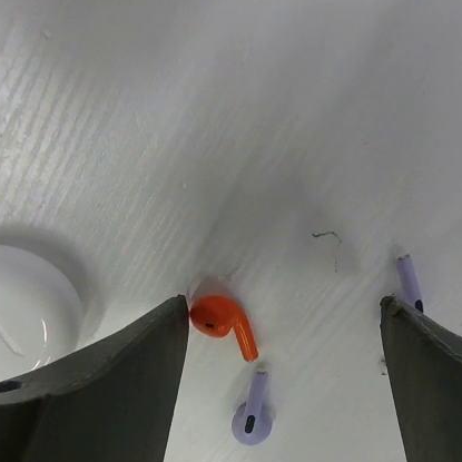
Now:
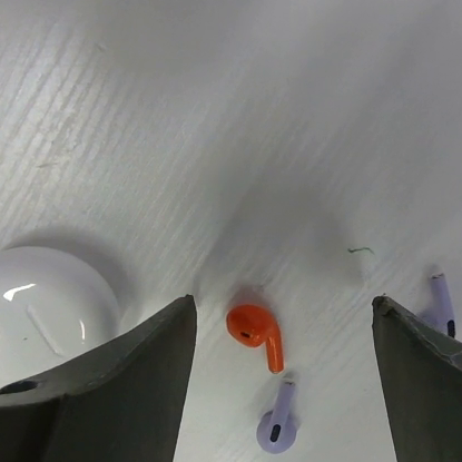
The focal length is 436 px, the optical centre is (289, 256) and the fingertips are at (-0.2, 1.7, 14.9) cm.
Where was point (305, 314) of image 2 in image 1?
[273, 302]
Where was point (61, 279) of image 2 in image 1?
[20, 278]
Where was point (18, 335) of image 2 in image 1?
out of view
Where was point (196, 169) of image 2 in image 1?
[153, 159]
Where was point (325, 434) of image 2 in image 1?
[302, 423]
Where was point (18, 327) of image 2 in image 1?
out of view
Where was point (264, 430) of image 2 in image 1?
[238, 421]
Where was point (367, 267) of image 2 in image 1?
[334, 251]
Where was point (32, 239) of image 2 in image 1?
out of view
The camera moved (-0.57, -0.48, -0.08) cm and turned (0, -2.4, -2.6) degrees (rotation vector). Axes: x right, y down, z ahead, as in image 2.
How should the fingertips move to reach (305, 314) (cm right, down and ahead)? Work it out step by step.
In image 1: (273, 302)
Lens distortion: small
With the camera's turn undone = (273, 302) rotated by (0, 2.4, 2.6) degrees = (289, 302)
Shift in x = 289 - 305 = -16 px
Pixels from centre = 289 - 289 = 0 px
Depth = (focal length × move right - pixels from centre × move ahead) / shift = (436 × (-0.57) - 0 × (-0.08)) / (-16) = (-248.52 - 0) / (-16) = -248.52 / (-16) = 15.5 cm
Right of the camera = (x - centre x) × depth / focal length = (305 - 289) × 15.5 / 436 = 0.6 cm
Down from the camera = (y - centre y) × depth / focal length = (314 - 256) × 15.5 / 436 = 2.1 cm
Offset = (right, down, depth) - fingertips = (0.6, 2.1, 15.5) - (-0.2, 1.7, 14.9) = (0.8, 0.4, 0.6) cm
If I closed now, would that point be between the fingertips? yes
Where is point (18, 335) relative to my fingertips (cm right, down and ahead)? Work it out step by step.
In image 1: out of view, so can't triangulate
Depth ≈ 13.2 cm
Right of the camera = (x - centre x) × depth / focal length = (18 - 289) × 13.2 / 436 = -8.2 cm
Down from the camera = (y - centre y) × depth / focal length = (335 - 256) × 13.2 / 436 = 2.4 cm
Offset = (right, down, depth) - fingertips = (-8.2, 2.4, 13.2) - (-0.2, 1.7, 14.9) = (-8.0, 0.7, -1.7) cm
If I closed now, would that point be between the fingertips? no
